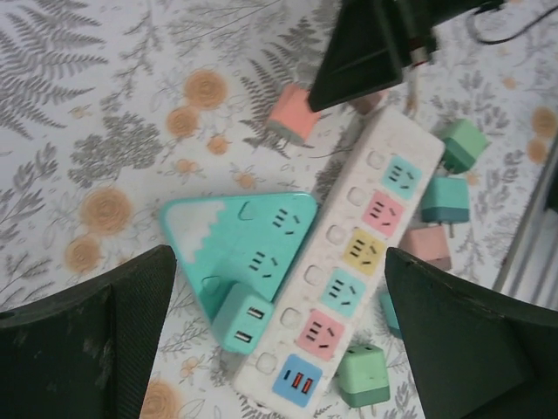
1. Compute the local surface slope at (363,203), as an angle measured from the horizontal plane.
About 3°.
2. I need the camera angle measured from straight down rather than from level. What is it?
About 14°.
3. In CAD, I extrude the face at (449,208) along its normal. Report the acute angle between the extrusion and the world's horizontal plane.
About 88°.
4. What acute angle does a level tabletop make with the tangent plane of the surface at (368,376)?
About 5°.
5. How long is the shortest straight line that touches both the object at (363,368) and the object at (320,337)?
About 15 millimetres.
